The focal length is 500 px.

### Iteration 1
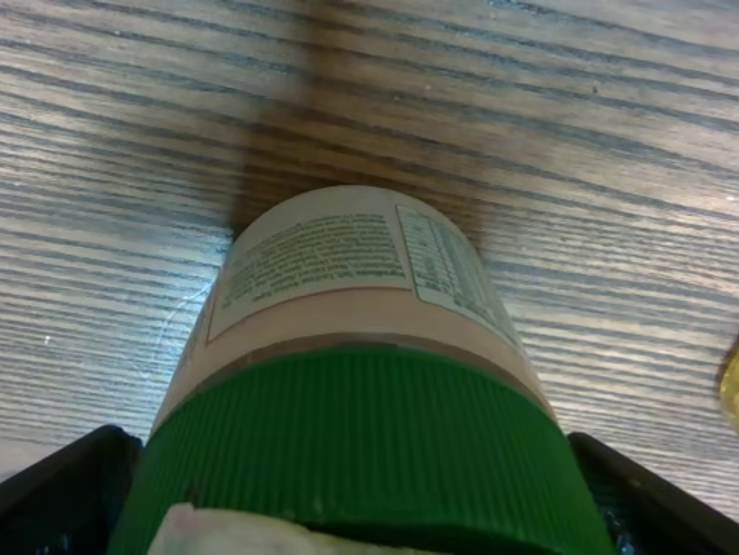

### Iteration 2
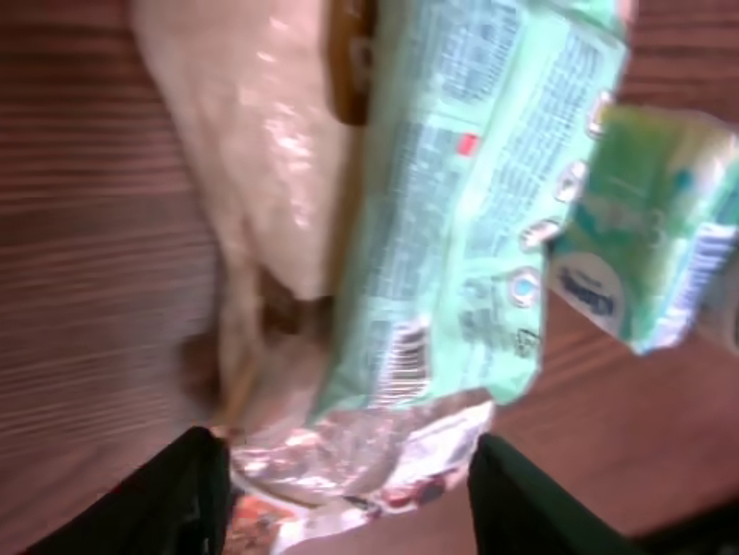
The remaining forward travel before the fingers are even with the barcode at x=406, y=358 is 4.4 cm.
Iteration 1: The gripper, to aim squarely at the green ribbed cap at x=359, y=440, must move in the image up.
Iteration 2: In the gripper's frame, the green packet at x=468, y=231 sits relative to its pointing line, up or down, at 2.5 cm up.
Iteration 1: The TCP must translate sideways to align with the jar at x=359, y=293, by 0.3 cm right.
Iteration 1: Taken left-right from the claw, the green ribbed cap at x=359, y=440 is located 0.3 cm right.
